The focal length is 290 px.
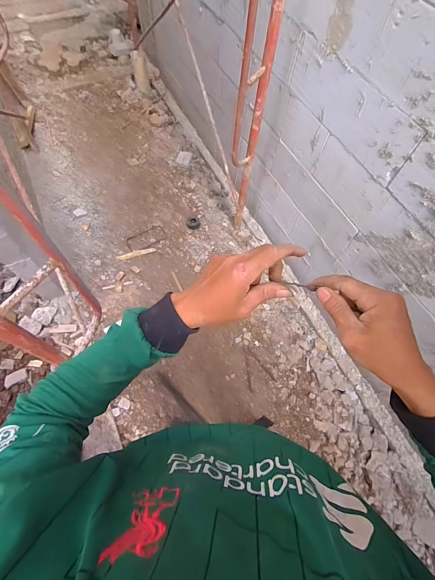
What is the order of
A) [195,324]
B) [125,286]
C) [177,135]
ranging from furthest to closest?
[177,135] > [125,286] > [195,324]

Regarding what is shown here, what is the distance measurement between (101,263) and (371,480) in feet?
5.930

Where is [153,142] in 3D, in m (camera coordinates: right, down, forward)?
(-0.513, -1.178, 2.320)

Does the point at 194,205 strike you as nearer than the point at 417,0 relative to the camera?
No

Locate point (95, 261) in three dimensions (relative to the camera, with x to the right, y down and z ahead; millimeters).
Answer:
(-751, -178, 1787)

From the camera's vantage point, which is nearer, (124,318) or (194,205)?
(124,318)

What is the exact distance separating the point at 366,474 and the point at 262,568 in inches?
57.98

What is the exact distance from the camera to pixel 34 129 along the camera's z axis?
7.464ft

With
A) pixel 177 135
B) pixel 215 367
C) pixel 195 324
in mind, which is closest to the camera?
pixel 195 324

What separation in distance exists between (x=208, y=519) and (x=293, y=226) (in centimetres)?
147.4

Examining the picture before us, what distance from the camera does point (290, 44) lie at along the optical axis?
1094mm

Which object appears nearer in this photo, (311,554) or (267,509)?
(311,554)

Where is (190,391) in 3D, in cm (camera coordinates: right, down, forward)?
(-13.5, 51.4, 146.9)

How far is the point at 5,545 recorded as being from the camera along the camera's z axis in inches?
7.81

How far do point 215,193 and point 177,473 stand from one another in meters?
1.990

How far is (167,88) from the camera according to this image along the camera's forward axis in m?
2.423

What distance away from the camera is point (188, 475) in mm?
306

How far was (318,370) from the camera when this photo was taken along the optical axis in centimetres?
153.4

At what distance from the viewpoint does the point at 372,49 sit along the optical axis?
0.832 m

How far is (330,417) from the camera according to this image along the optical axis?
4.669 ft

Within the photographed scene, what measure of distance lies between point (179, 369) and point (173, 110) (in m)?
2.132

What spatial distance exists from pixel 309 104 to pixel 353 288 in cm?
110.8

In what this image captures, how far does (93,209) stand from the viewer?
6.444 ft
